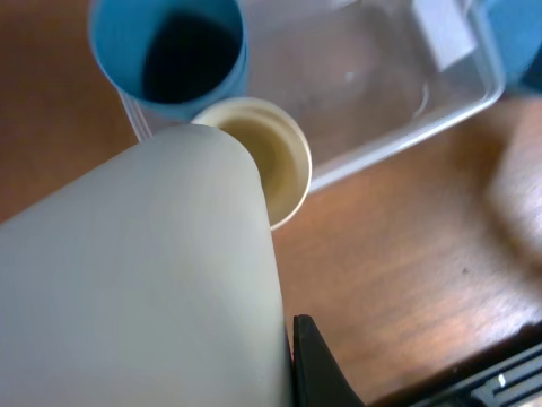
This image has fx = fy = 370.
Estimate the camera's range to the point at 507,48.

40.8 cm

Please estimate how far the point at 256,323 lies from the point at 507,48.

47.5 cm

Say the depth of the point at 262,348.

7.4 cm

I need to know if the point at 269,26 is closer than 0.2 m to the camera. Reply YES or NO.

NO

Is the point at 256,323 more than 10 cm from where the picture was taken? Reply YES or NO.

NO

